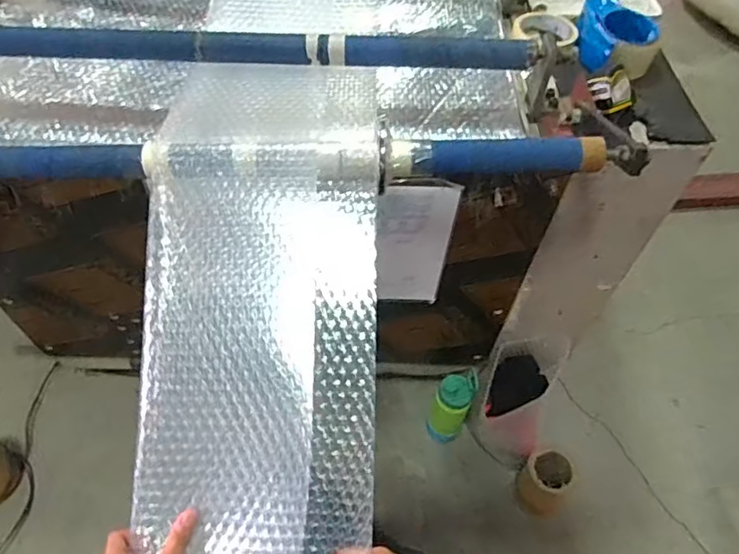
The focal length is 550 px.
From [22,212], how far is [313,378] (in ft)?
1.924

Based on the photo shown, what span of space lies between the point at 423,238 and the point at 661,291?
927 mm

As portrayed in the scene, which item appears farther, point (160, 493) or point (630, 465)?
point (630, 465)

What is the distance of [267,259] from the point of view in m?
0.542

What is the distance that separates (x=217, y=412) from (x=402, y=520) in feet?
2.520

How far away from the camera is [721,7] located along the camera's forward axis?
2.196 m

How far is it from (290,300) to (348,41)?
34.5cm

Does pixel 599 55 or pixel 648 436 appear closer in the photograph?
pixel 599 55

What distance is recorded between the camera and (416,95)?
76.3cm

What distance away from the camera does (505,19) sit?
89.6 cm

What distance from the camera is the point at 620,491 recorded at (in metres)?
1.237

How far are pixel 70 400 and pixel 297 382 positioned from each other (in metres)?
1.060

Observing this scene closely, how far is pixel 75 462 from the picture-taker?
52.07 inches

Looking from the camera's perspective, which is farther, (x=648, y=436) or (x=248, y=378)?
(x=648, y=436)

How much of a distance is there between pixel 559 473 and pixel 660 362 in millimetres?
504

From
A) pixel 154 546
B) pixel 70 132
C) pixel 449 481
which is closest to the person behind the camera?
pixel 154 546

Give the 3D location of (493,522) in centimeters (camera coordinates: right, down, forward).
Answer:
(26.9, 53.4, 120.8)

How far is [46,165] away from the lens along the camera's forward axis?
0.582 m

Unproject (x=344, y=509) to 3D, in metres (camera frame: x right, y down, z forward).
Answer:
(-0.024, 0.219, 0.521)

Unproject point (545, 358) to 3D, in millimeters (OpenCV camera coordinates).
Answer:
(360, 168, 1143)

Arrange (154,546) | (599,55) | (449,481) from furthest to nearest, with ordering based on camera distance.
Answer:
(449,481) → (599,55) → (154,546)

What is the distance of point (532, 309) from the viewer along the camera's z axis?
1048 millimetres

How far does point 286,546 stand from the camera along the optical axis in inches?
18.95
